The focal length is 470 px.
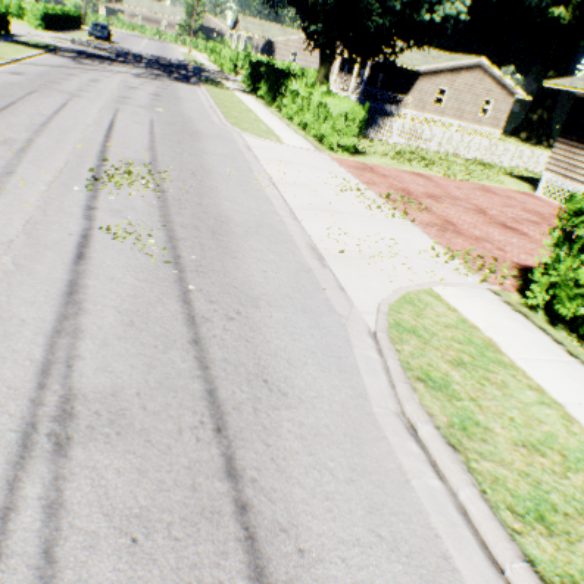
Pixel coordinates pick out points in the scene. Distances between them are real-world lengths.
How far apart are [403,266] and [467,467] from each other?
15.2 ft

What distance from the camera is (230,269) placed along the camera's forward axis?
7031mm

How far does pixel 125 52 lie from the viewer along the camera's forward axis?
38.7m

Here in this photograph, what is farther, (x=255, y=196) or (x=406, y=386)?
(x=255, y=196)

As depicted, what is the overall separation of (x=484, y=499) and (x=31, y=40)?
36.0 metres

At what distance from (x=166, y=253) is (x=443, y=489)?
472cm

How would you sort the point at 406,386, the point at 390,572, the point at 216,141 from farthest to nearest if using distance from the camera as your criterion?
1. the point at 216,141
2. the point at 406,386
3. the point at 390,572

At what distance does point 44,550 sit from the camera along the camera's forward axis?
318 centimetres

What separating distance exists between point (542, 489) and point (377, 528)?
1710 millimetres

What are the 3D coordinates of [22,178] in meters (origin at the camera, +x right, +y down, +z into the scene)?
(-4.83, -2.09, 8.26)

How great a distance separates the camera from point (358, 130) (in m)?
17.2

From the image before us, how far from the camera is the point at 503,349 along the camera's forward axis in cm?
668

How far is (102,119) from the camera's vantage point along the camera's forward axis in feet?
45.2

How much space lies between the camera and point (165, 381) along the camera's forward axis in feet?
15.4

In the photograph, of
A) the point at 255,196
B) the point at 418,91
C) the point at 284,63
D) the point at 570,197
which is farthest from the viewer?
the point at 284,63

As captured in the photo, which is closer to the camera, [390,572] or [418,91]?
[390,572]

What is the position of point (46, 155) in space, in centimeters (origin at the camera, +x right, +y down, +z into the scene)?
(-523, -297, 971)

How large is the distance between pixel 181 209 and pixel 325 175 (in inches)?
249

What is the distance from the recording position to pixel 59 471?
3.65 meters

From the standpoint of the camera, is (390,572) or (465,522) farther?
(465,522)

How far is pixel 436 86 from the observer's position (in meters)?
39.3

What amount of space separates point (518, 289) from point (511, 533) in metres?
5.98

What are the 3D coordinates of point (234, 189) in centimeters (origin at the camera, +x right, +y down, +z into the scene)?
(-132, -245, 1063)
